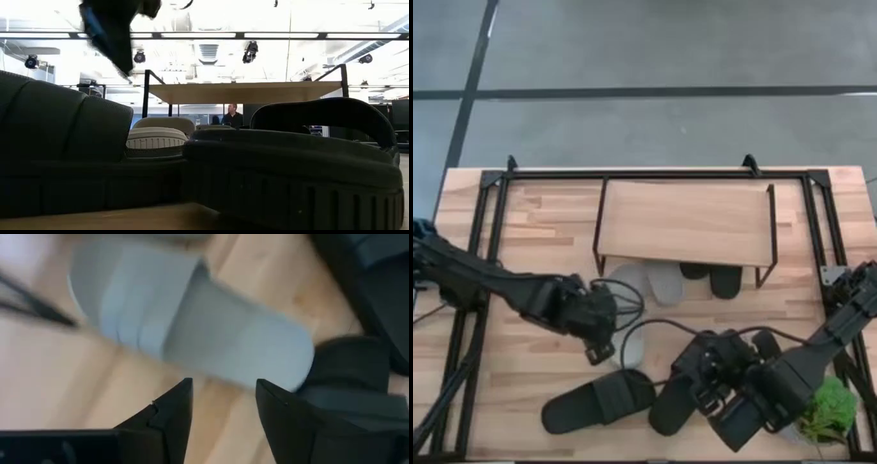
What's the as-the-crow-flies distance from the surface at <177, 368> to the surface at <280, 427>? 13.9 centimetres
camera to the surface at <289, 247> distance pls 21.1 centimetres
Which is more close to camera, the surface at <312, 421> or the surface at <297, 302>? the surface at <312, 421>
